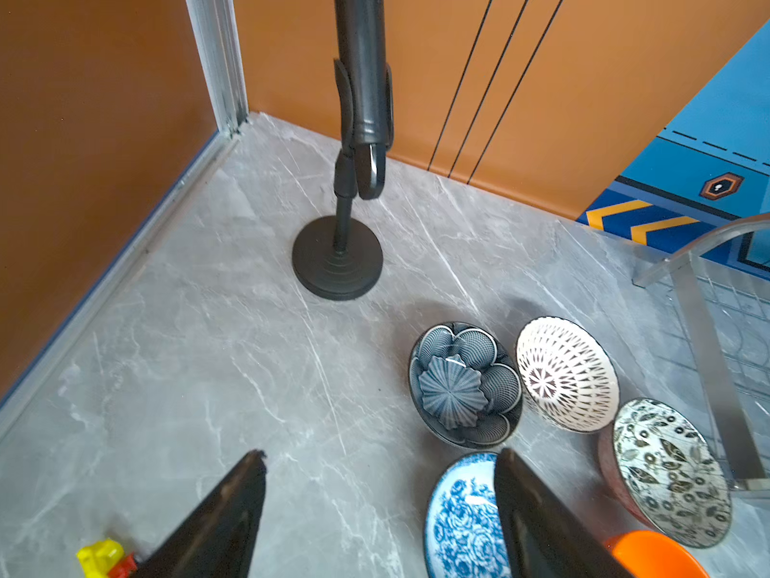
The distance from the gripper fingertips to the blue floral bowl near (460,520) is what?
The fingertips are 26 cm from the blue floral bowl near (460,520).
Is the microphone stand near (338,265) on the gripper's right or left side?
The microphone stand near (338,265)? left.
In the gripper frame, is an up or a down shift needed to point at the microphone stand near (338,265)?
For pointing at the microphone stand near (338,265), the required vertical shift in the gripper frame is down.
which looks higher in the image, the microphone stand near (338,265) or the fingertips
The microphone stand near (338,265) is higher in the image.
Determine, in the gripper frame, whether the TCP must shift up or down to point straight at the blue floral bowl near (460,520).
To aim directly at the blue floral bowl near (460,520), the end effector must shift, in its own frame, down.
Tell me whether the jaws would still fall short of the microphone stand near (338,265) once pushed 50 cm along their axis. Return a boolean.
False
